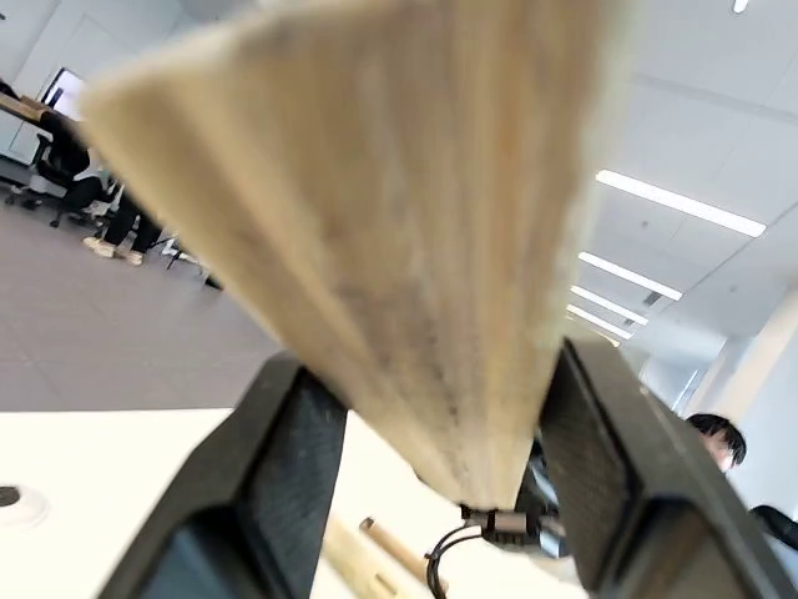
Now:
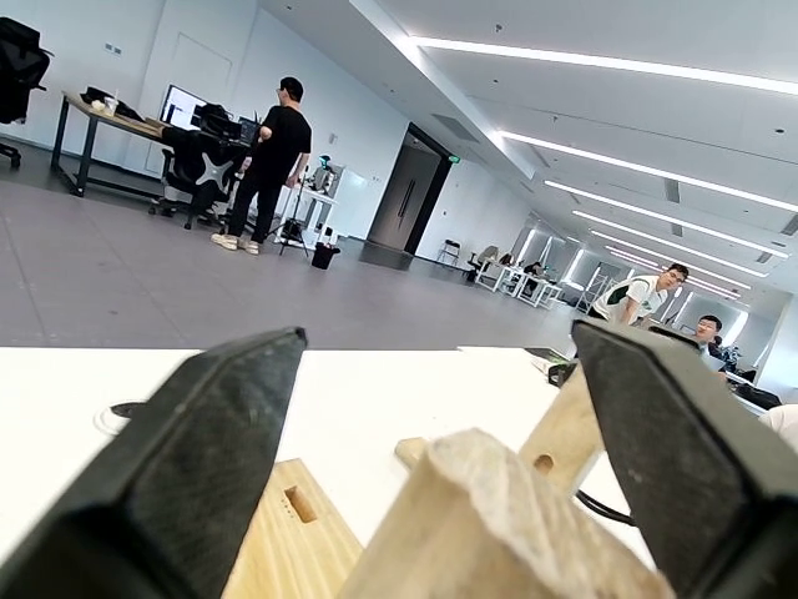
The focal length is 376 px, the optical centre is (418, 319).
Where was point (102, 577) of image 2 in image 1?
on the gripper
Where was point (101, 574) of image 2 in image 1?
on the gripper
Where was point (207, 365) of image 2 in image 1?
on the gripper
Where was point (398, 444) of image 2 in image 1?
hidden
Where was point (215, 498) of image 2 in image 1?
on the gripper
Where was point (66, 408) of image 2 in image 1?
out of view
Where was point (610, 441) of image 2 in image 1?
on the gripper
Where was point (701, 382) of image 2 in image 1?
on the gripper
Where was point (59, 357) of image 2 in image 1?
out of view
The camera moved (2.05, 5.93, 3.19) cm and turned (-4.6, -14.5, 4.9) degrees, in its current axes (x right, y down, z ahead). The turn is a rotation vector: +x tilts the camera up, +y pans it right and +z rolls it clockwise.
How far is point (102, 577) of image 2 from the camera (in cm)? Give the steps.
In image 1: it moves with the camera, so can't triangulate
Estimated depth ~ 4.9 cm
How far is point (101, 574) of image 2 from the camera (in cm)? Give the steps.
In image 1: it moves with the camera, so can't triangulate
Estimated depth ~ 4.8 cm
